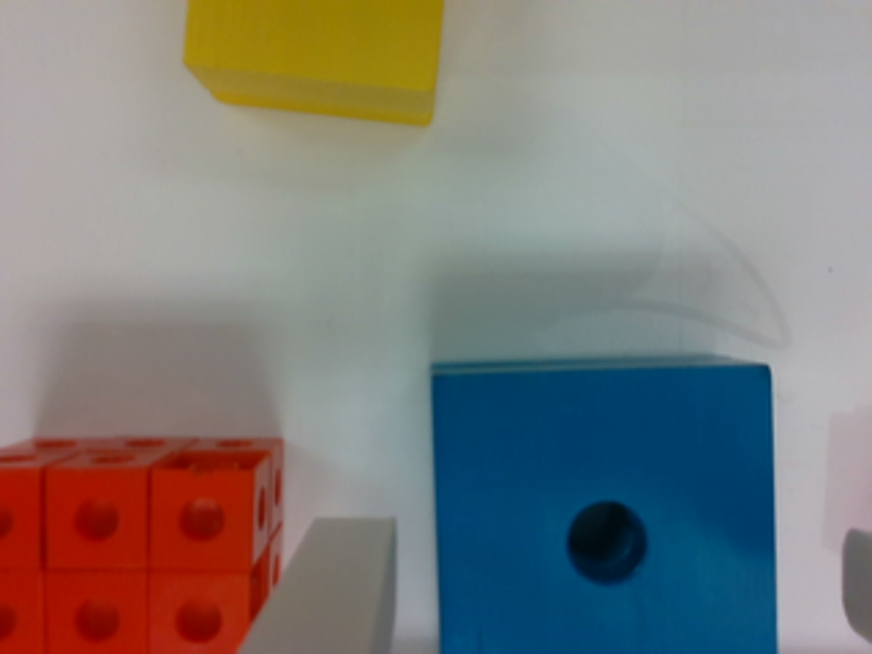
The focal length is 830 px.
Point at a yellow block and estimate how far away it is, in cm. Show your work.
Pixel: (344, 58)
Opposite edges: (186, 62), (437, 62)
Apparent size = 437 - 186 = 251 px
Real size ≈ 4.7 cm
Distance from the camera = focal length · real size / apparent size = 830 · 4.7 / 251 = 15.5 cm
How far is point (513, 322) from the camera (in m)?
0.189
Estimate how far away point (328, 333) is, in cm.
18.8
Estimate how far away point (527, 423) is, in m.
0.160
